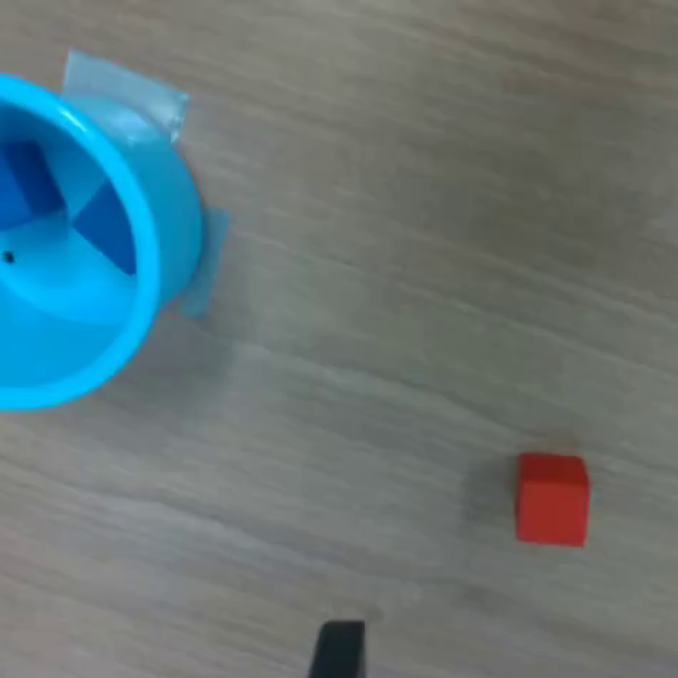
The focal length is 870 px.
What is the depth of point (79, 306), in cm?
32.3
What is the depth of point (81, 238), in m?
0.319
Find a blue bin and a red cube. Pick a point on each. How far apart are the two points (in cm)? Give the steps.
Blue bin: pixel (64, 316), depth ≈ 32.3 cm
Red cube: pixel (554, 487), depth ≈ 31.8 cm
Offset in the image plane ≈ 19.1 cm
Depth offset = 32.3 - 31.8 = 0.5 cm
Straight-line distance = √(offset in the image plane² + depth offset²) = √(19.1² + 0.5²) = 19.1 cm
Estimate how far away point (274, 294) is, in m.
0.329
